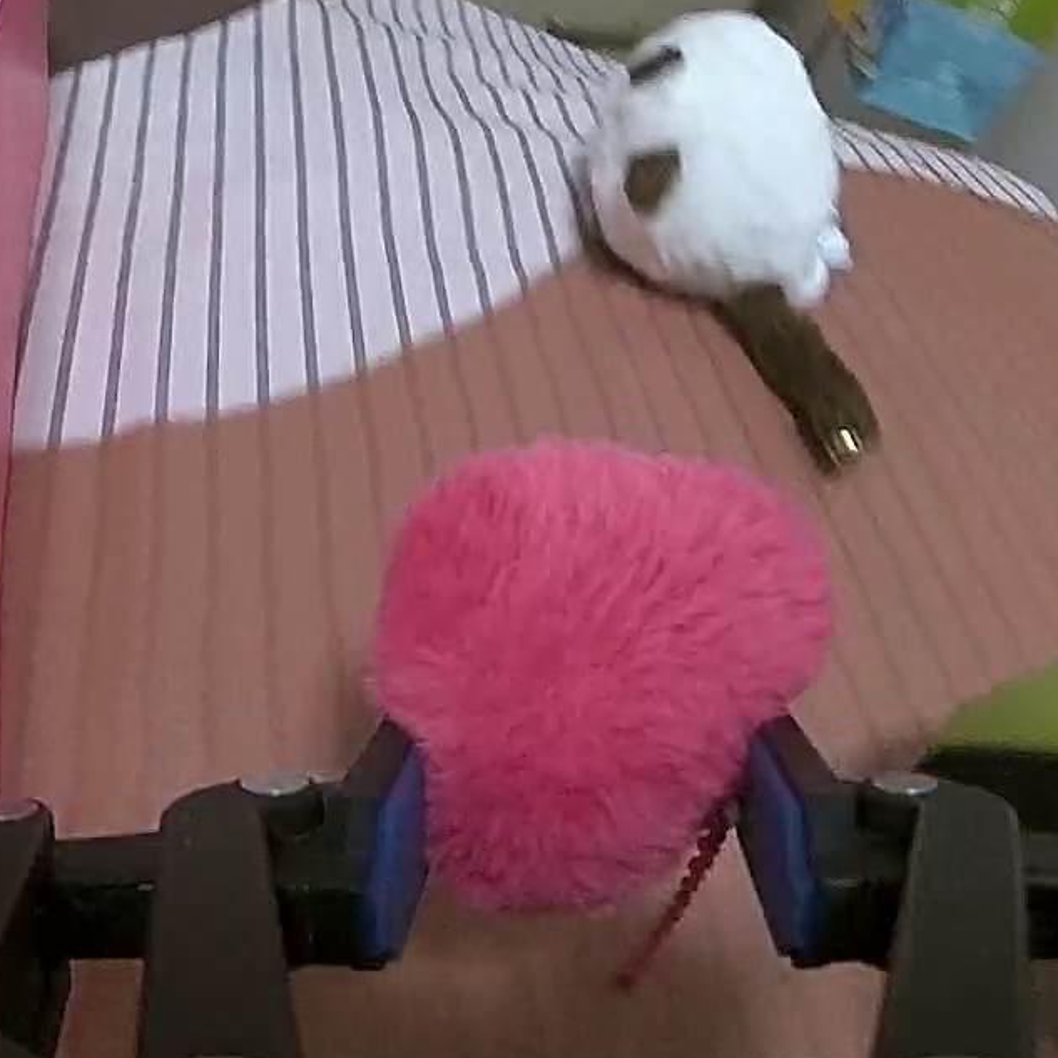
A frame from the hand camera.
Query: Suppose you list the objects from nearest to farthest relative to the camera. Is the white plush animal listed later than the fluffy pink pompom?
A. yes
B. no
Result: A
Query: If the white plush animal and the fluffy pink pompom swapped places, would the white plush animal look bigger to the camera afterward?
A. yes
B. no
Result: A
